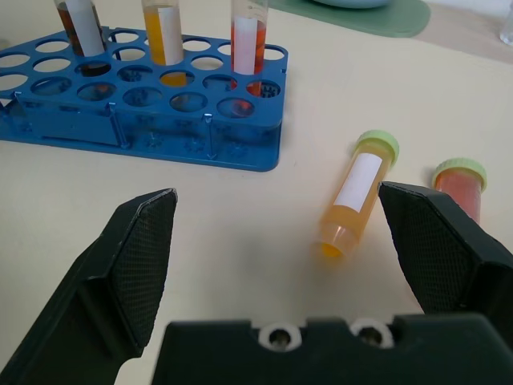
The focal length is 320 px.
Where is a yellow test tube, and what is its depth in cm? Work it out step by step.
Pixel: (345, 220)
Edge pixels: (339, 186), (374, 202)
Apparent span = √((374 − 339)² + (202 − 186)²) = 38 px
Actual span ≈ 2.6 cm
Depth = focal length × actual span / apparent span = 320 × 2.6 / 38 = 21.9 cm
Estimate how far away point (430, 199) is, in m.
0.078
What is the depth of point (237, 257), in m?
0.205
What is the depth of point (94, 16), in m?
0.258
